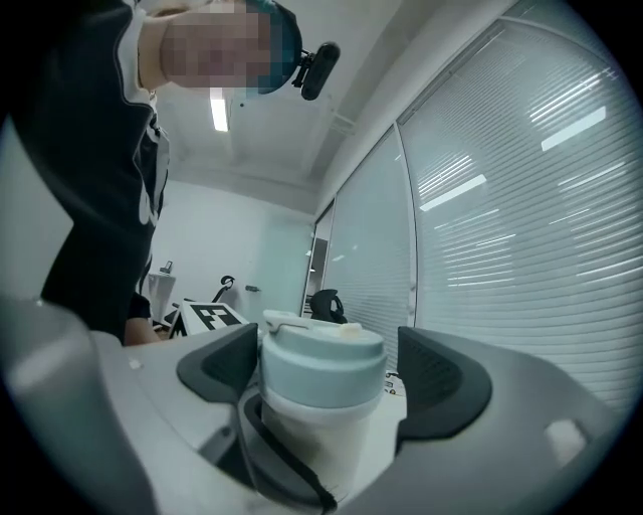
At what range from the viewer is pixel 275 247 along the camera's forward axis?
239.7cm

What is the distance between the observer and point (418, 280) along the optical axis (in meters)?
0.557

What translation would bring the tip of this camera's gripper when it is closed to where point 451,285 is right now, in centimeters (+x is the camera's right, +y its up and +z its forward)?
(44.3, -4.8, 31.9)

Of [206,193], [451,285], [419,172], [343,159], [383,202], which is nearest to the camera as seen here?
[451,285]

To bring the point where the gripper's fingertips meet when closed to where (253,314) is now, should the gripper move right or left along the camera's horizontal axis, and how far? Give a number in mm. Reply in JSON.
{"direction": "left", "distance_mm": 1052}

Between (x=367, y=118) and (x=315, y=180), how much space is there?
172.6cm

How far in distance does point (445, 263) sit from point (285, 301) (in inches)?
86.89

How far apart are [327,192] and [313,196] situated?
0.649 metres

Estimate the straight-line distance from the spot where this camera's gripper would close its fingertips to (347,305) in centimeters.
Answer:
99.3

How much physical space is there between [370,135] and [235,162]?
2.505 metres

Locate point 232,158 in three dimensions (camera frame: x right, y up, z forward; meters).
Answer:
(-1.677, 1.785, 2.268)

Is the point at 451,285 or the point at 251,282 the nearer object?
the point at 451,285

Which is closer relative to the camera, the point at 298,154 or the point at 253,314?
the point at 253,314

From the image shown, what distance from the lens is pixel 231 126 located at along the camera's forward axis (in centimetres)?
173.9

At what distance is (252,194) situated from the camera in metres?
2.448

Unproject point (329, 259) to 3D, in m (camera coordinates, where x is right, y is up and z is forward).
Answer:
(0.054, -0.036, 1.592)

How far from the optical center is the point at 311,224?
269.2 centimetres

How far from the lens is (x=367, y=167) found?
1.196m

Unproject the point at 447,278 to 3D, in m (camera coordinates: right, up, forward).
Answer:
(0.434, -0.079, 0.446)

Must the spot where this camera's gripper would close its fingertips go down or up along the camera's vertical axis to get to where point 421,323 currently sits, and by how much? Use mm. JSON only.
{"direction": "down", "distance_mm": 205}

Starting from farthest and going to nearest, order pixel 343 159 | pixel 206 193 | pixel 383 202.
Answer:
pixel 206 193 → pixel 343 159 → pixel 383 202

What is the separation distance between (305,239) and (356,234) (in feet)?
5.070

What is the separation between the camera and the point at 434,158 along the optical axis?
21.93 inches

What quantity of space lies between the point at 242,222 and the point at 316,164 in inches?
69.43

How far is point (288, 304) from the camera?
2.295 metres

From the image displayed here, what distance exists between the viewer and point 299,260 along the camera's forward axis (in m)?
2.489
